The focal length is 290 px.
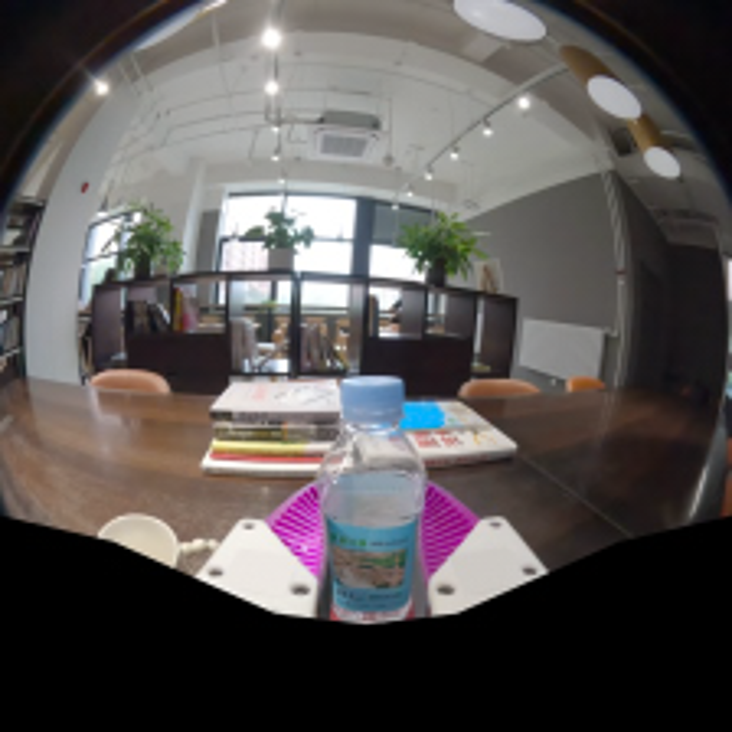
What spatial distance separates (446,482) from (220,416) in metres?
0.385

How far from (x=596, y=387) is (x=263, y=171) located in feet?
20.598

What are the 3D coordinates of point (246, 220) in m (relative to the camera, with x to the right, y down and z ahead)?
(-2.563, -3.079, 5.139)

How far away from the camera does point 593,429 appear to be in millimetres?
592

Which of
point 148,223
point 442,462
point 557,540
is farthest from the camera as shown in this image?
point 148,223

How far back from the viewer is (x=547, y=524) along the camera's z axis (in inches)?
11.21

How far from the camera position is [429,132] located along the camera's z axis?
3400 mm

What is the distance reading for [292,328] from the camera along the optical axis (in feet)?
4.739

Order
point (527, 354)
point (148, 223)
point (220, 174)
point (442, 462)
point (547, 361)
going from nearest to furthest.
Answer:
1. point (442, 462)
2. point (148, 223)
3. point (547, 361)
4. point (527, 354)
5. point (220, 174)

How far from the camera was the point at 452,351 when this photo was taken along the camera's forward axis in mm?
1712

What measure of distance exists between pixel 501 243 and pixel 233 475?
5267 mm

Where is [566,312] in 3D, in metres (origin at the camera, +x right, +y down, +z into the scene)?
(2.630, -0.697, 3.033)

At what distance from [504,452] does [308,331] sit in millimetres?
1277

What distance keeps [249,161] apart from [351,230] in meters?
2.676

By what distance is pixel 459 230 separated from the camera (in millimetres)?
1597

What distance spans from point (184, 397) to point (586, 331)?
3.761 m

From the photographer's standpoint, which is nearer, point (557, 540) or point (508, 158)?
point (557, 540)

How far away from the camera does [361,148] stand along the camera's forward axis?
2851 millimetres

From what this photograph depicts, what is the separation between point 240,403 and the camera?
475mm

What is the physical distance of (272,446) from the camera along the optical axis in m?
0.429

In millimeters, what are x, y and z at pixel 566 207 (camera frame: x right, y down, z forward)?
(2806, -2211, 2759)

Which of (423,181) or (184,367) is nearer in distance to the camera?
(184,367)
